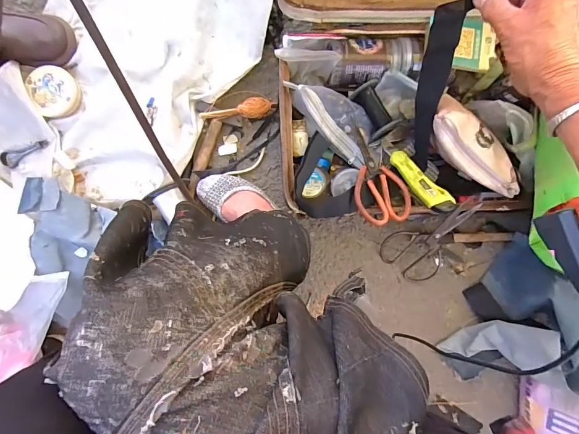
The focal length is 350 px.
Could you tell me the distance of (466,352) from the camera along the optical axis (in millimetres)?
675

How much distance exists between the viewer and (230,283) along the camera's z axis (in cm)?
31.1

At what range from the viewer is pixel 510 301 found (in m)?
0.67

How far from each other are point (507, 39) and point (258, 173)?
470 mm

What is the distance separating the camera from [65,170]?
704mm

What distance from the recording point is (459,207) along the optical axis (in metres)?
0.62

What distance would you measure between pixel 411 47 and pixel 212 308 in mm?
592

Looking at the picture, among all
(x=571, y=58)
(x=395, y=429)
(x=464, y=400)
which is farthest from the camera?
(x=464, y=400)

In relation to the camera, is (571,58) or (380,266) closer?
(571,58)

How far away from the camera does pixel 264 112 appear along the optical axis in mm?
699

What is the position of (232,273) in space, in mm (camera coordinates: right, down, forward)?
(-52, 52, 320)

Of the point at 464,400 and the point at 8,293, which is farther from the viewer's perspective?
the point at 464,400

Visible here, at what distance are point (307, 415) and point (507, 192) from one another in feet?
1.74

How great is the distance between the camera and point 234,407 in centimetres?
24.2

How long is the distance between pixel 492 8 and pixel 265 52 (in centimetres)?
49.9

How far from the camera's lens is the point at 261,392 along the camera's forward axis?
0.833 ft

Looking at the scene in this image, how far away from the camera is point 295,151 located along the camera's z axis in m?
0.66

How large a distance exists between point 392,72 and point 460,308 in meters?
0.48

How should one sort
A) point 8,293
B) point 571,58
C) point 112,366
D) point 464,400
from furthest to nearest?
point 464,400 > point 8,293 > point 571,58 > point 112,366

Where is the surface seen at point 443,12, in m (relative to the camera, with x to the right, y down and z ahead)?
(0.202, -0.269, 0.460)

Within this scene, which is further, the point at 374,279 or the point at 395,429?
the point at 374,279

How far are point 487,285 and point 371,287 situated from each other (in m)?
0.23

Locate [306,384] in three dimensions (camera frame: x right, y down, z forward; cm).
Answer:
(1.3, 12.5, 26.0)
